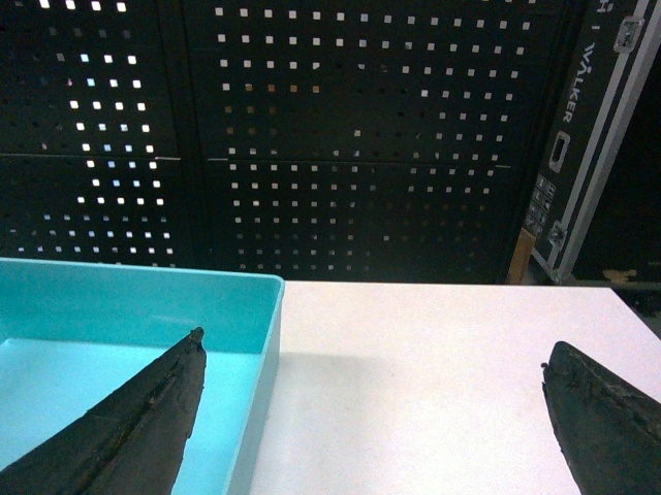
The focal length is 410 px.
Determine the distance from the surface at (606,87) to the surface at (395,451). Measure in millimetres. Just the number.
1699
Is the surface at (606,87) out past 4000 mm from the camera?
no
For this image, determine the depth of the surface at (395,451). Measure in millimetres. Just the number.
359
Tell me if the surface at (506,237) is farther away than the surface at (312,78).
yes
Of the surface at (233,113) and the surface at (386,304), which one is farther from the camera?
surface at (233,113)
